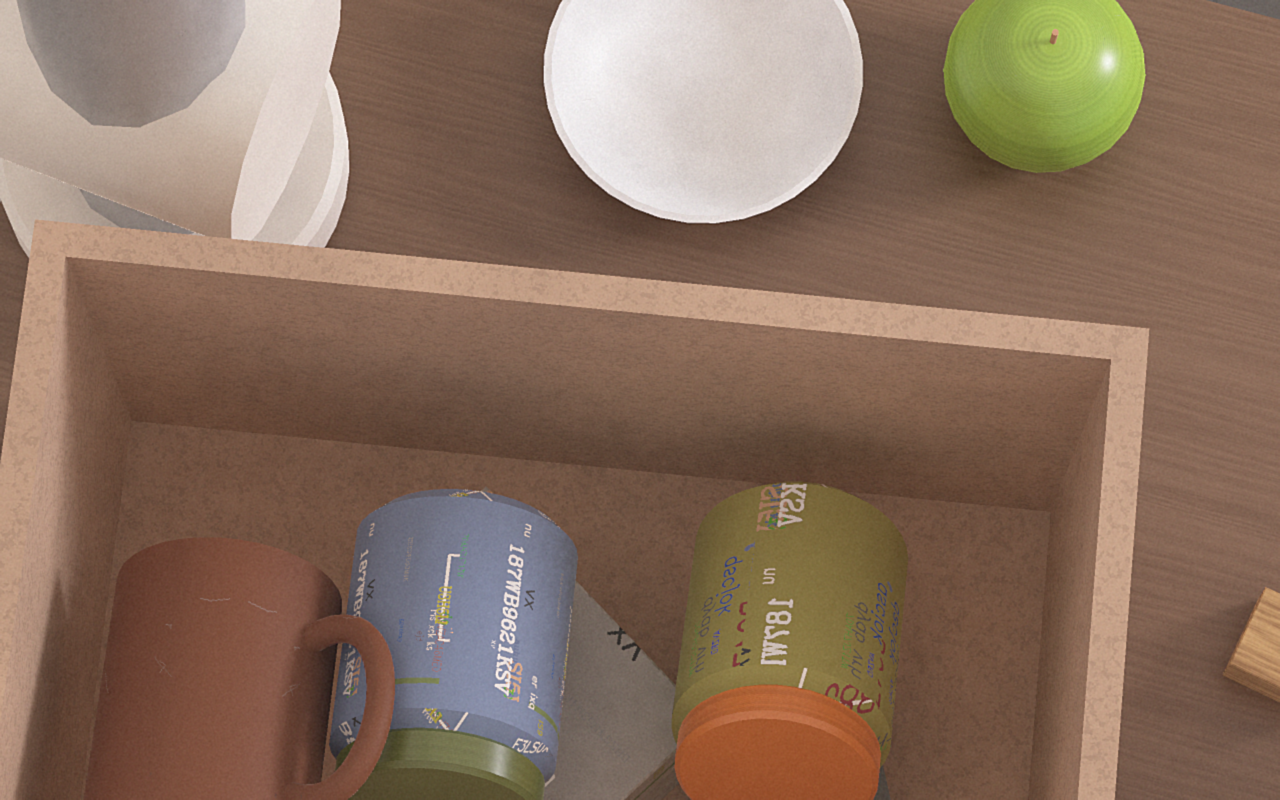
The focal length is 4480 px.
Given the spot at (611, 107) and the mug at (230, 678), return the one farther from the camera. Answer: the spot at (611, 107)
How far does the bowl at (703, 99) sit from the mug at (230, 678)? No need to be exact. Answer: 1 ft
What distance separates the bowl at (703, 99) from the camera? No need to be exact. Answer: 6 ft
